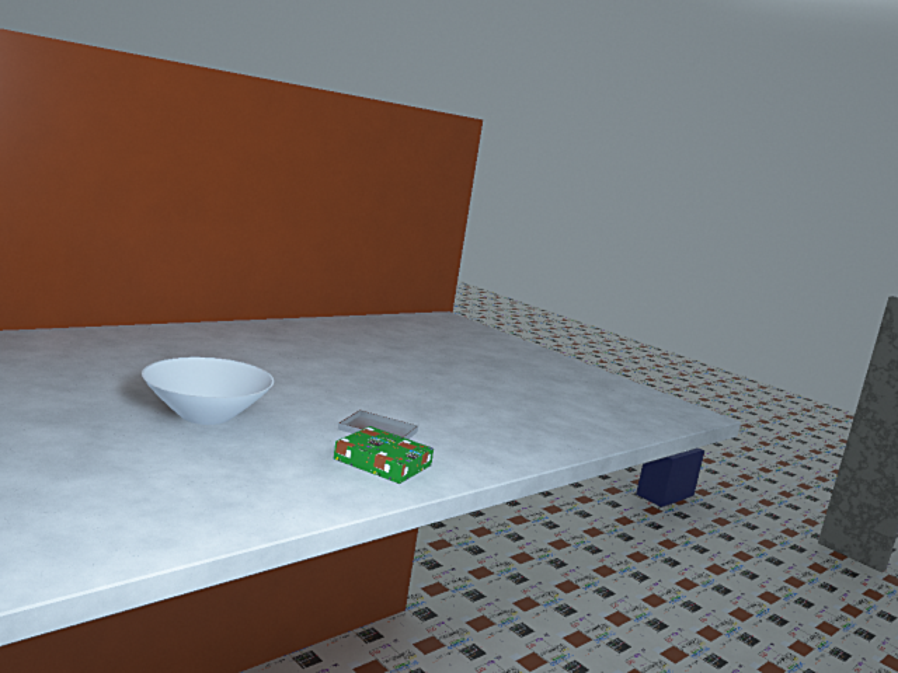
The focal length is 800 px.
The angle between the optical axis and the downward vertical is 76 degrees.
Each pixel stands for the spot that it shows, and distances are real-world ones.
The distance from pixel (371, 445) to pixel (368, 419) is 15 cm.
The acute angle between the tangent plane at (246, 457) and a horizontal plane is 0 degrees.
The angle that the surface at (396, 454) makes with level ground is 2 degrees.
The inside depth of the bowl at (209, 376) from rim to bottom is 5 cm.
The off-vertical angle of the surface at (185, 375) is 42 degrees.
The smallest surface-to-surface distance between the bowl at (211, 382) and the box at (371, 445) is 12 cm.
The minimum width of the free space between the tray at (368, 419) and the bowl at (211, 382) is 10 cm.
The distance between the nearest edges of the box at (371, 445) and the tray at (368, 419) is 2 cm.
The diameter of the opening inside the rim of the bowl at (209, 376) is 16 cm.
